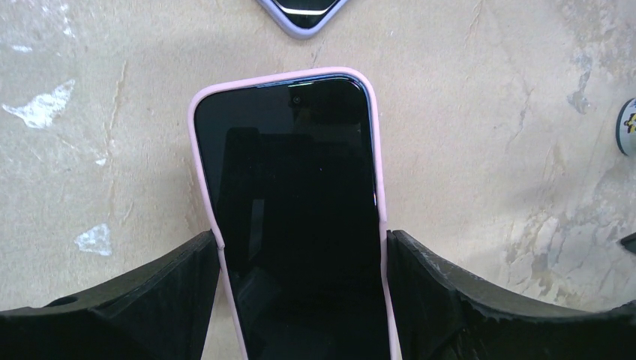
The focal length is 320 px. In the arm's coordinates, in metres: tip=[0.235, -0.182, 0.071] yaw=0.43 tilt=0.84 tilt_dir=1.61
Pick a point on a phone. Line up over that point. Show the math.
Phone: pixel (289, 187)
Spot straight below the gripper: (305, 237)
Offset right in the image ≈ -0.013 m
Offset up in the image ≈ 0.025 m
Image right, in the arm's axes = (cos(yaw), sin(yaw)) = (cos(0.43), sin(0.43)) = (0.909, 0.417)
Image up, in the arm's axes = (-sin(yaw), cos(yaw)) = (-0.417, 0.909)
Move = offset right × image right + offset up × image up = -0.013 × (0.909, 0.417) + 0.025 × (-0.417, 0.909) = (-0.022, 0.017) m
Target = tip + move = (0.235, -0.182) + (-0.022, 0.017) = (0.213, -0.165) m
Length of the move = √((-0.022)² + 0.017²) = 0.028 m
Already lined up (within 0.02 m)? 0.028 ≥ 0.02, so no
